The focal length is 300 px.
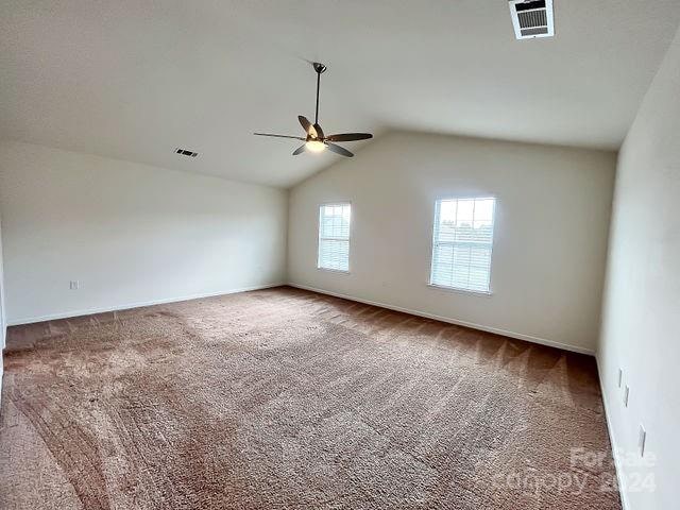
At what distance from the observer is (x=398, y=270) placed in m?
5.47

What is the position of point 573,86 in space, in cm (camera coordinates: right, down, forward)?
(184, -133, 238)

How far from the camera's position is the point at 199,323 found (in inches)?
178

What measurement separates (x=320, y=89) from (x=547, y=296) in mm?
3989

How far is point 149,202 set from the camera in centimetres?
538

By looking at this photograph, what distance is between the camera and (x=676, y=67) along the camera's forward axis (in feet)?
5.17

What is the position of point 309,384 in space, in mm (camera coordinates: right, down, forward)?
(-289, 1231, 2879)

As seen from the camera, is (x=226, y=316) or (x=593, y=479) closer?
(x=593, y=479)

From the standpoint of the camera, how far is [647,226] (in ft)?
6.27

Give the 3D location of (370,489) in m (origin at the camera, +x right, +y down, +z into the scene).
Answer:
(0.17, 1.34, 1.73)

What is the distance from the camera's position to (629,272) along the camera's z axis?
2.30 metres

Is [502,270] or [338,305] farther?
[338,305]

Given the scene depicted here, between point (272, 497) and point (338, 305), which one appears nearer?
point (272, 497)

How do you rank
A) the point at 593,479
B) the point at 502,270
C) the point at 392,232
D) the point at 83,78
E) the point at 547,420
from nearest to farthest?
the point at 593,479 < the point at 547,420 < the point at 83,78 < the point at 502,270 < the point at 392,232

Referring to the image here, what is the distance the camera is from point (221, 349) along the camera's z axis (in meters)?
3.62

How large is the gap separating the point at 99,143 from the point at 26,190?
3.78 feet

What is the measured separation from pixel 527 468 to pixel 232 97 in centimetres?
451

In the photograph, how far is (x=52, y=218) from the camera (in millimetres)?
4438

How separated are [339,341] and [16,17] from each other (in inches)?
165

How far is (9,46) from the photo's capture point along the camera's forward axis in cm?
255

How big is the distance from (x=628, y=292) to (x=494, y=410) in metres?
1.37

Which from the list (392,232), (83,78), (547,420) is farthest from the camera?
(392,232)

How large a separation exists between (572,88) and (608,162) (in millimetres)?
1801
